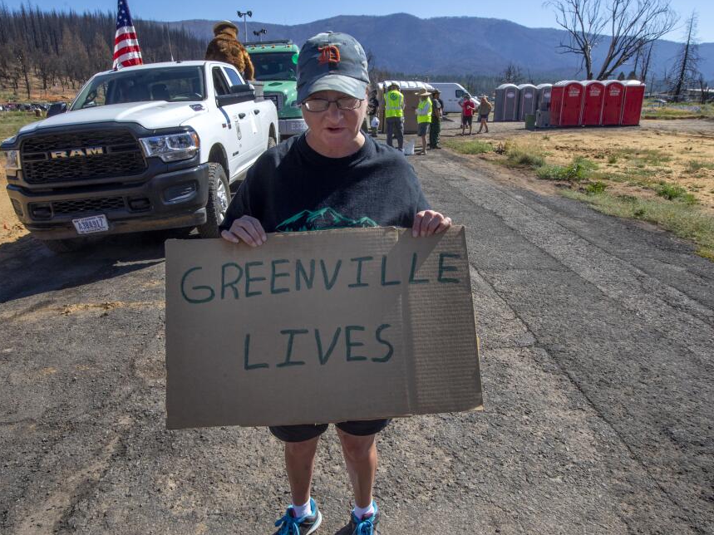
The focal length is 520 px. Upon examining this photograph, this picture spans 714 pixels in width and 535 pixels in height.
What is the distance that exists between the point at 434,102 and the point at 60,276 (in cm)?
1405

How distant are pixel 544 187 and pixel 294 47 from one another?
23.3ft

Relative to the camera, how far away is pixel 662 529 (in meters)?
2.23

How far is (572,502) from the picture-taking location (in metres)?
2.38

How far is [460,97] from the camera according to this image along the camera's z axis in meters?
42.7

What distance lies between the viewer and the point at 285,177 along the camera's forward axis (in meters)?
1.81

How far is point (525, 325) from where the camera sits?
4.14 m

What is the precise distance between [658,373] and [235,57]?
32.1 feet

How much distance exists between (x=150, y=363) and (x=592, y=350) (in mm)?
3078

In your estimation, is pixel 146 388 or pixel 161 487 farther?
pixel 146 388

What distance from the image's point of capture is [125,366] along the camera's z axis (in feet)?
11.5

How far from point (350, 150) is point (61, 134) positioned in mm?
4286

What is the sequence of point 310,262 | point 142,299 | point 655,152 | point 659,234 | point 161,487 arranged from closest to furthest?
point 310,262, point 161,487, point 142,299, point 659,234, point 655,152

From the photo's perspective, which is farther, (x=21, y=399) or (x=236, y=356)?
(x=21, y=399)

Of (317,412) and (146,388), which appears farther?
(146,388)

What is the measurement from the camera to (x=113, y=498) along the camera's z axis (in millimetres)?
2353

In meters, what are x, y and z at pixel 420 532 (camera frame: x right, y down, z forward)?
(0.26, 1.11, 2.20)

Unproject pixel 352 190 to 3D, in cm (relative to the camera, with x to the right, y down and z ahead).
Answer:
(-2, -27, 181)

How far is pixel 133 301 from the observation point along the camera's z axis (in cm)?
457

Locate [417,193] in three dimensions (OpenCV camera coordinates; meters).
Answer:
(0.22, -0.27, 1.92)

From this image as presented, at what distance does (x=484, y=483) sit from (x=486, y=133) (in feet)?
78.5

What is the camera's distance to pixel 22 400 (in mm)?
3131

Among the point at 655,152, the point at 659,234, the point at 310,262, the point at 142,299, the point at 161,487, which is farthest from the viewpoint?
the point at 655,152
